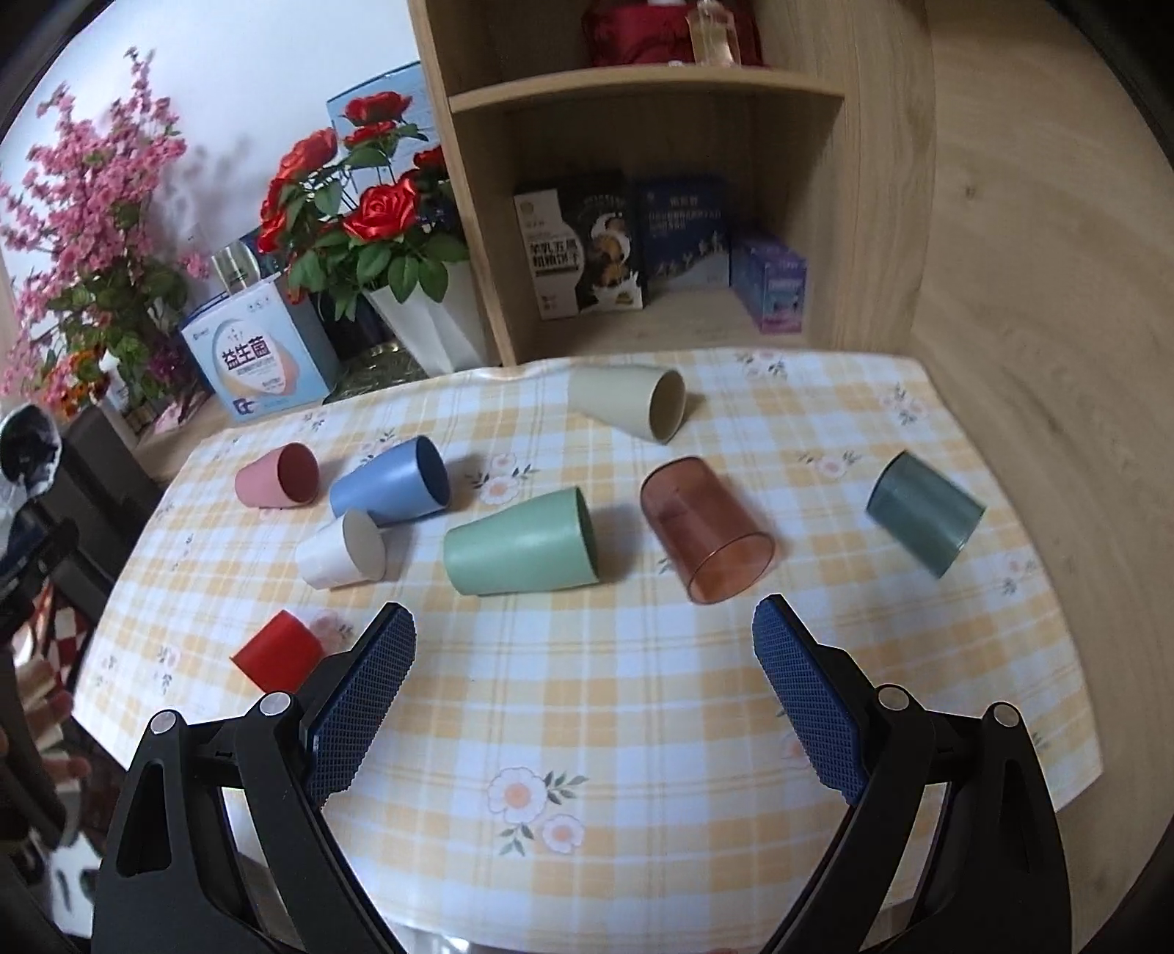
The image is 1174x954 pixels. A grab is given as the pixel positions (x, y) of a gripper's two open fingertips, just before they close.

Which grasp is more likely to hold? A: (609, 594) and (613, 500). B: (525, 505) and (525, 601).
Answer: B

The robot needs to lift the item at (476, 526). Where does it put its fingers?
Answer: [[529, 594], [597, 503]]

